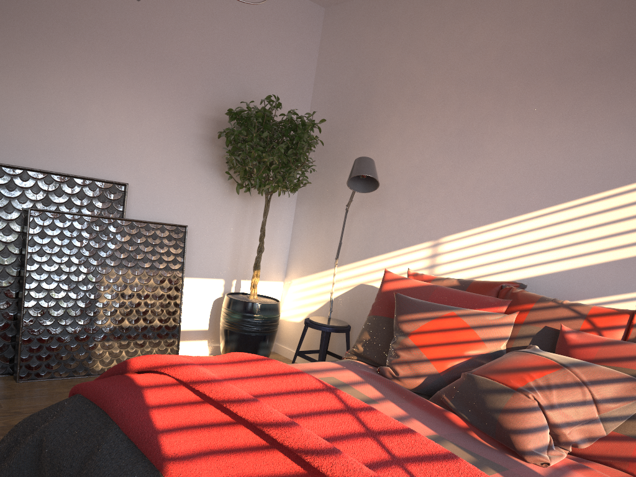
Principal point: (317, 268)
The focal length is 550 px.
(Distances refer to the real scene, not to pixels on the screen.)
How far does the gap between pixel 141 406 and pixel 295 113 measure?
2.58m

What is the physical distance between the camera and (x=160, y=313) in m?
3.78

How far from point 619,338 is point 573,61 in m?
1.52

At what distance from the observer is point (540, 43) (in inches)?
123

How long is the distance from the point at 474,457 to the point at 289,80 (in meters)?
3.47

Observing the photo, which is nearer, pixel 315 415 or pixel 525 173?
pixel 315 415

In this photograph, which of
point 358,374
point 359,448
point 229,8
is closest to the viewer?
point 359,448

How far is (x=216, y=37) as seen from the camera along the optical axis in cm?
395

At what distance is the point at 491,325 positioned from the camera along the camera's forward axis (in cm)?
262

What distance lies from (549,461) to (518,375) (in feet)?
1.11

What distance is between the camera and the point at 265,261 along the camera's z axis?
15.0 ft

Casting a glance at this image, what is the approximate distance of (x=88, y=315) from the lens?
346 cm

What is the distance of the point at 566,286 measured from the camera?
2934mm

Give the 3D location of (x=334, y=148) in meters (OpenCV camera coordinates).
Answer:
(0.13, -0.96, 4.36)

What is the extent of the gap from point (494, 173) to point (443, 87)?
2.39ft

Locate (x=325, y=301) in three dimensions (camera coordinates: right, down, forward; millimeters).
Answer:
(61, 259, 4340)

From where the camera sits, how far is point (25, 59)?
3.20 m

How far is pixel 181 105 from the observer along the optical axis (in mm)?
3869

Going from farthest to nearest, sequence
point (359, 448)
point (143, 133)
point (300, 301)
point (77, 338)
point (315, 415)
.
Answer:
point (300, 301)
point (143, 133)
point (77, 338)
point (315, 415)
point (359, 448)

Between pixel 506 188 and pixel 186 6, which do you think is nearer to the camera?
pixel 506 188

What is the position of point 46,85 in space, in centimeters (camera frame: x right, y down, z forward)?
(-163, -110, 330)

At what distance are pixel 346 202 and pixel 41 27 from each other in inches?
89.7

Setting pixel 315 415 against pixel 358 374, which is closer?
pixel 315 415
